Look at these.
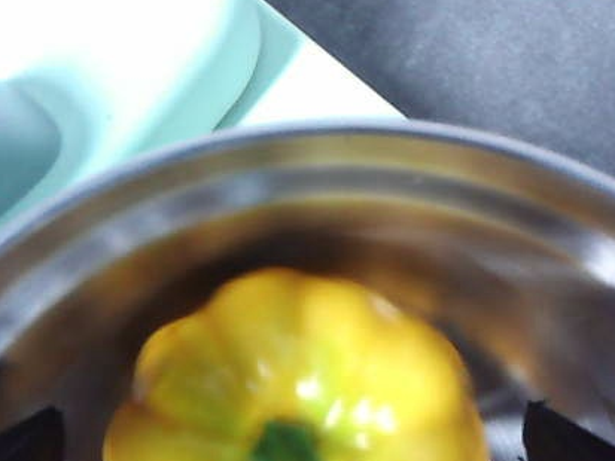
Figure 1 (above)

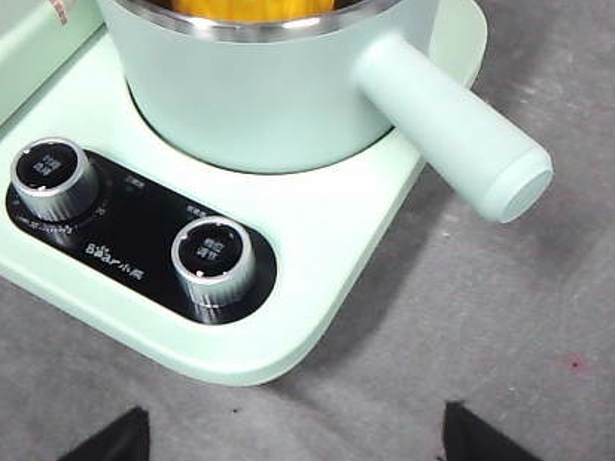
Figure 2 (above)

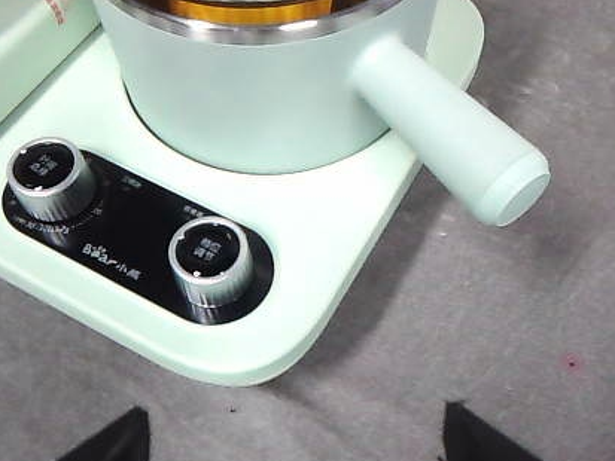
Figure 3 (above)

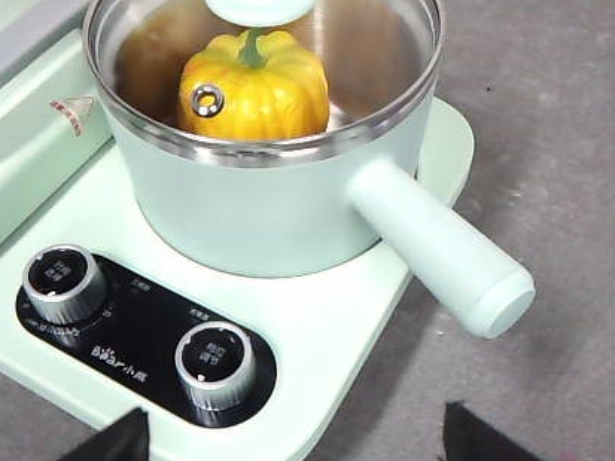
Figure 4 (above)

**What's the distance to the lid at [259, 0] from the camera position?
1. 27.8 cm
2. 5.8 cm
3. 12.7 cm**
1

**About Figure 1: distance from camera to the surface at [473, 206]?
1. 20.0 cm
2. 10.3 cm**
2

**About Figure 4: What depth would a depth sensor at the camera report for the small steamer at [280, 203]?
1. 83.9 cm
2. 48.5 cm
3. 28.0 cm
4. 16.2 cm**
3

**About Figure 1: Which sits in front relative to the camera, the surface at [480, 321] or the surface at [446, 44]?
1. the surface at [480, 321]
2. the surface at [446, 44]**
1

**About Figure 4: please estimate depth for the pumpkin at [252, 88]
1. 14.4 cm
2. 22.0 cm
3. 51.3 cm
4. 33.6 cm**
4

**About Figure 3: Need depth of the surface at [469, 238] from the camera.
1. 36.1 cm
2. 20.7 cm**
1

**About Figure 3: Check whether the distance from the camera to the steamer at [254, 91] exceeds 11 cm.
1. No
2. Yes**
2

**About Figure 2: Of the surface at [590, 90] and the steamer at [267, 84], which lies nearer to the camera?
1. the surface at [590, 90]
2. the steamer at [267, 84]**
2

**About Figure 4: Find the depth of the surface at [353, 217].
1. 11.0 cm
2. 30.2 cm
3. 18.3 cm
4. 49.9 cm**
2

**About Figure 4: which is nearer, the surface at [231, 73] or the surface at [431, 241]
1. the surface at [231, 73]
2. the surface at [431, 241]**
2

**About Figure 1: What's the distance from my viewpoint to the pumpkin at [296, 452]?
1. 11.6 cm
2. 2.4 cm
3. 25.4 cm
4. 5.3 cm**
1

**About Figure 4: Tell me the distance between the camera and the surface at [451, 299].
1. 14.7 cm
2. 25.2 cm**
2

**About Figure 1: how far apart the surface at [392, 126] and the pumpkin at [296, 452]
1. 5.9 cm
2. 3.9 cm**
1

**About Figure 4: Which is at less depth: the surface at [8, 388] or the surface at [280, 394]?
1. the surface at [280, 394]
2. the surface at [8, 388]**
1

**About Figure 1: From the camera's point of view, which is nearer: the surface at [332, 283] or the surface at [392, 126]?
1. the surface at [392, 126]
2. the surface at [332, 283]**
1

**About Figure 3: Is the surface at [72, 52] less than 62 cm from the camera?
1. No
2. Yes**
2

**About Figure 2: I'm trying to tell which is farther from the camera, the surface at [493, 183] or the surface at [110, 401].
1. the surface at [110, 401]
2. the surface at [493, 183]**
1

